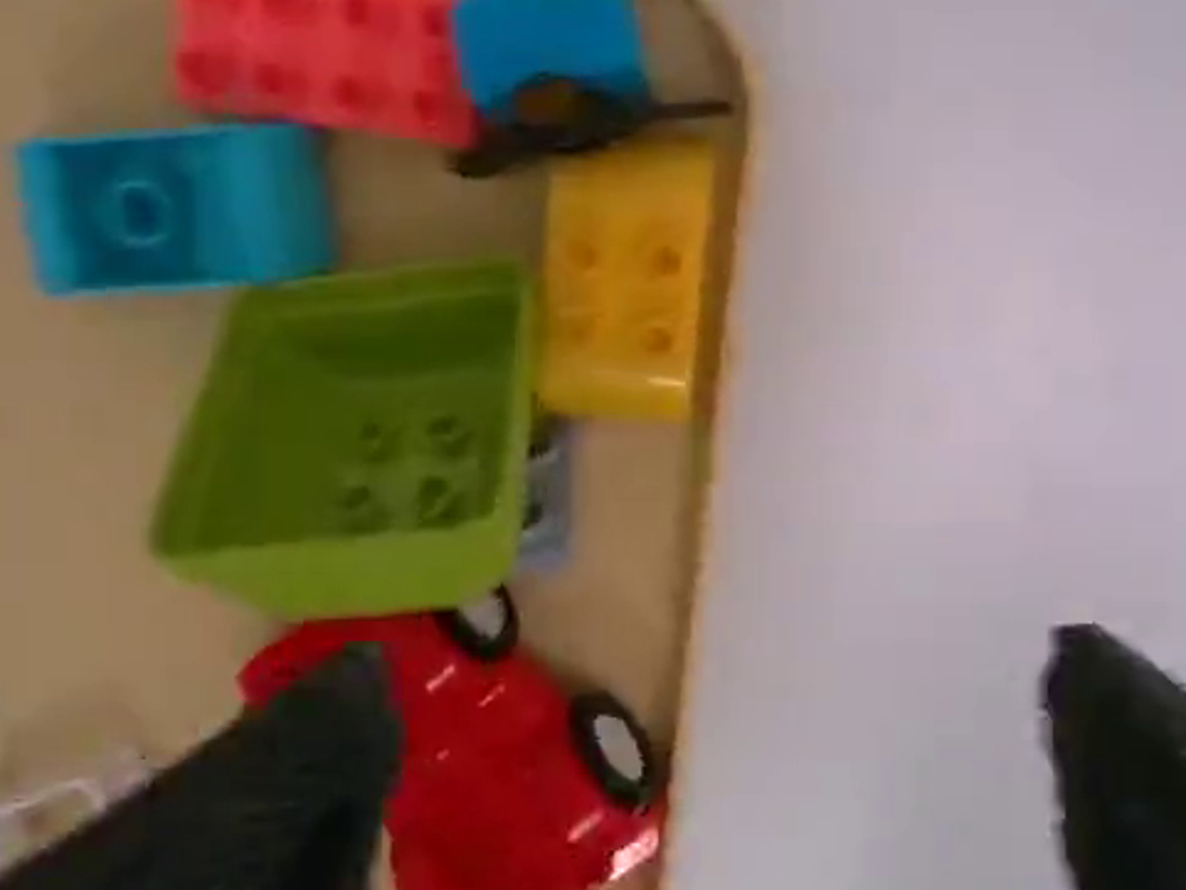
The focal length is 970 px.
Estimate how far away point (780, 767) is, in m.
0.24
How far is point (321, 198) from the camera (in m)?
0.20
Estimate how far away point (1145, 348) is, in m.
0.21
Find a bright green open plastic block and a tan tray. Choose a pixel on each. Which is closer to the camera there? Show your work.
Bright green open plastic block: at (353, 435), depth ≈ 19.0 cm
Tan tray: at (694, 464), depth ≈ 21.8 cm
Depths: 19.0 < 21.8
Closer to the camera: bright green open plastic block
